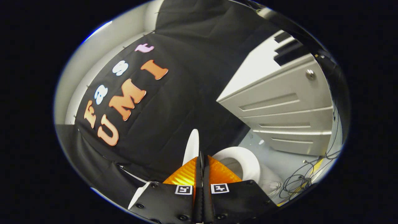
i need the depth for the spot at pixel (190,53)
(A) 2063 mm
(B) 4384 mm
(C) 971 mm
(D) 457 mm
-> C
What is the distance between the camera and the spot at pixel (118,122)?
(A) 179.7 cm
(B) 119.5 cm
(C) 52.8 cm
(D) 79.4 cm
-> D
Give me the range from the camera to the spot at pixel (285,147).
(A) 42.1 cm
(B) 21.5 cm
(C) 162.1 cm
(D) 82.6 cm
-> A
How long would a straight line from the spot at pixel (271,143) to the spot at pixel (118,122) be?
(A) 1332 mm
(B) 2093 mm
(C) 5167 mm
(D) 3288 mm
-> A
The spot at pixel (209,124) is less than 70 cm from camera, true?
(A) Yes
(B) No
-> B
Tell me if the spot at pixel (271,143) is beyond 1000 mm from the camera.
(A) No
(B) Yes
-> A
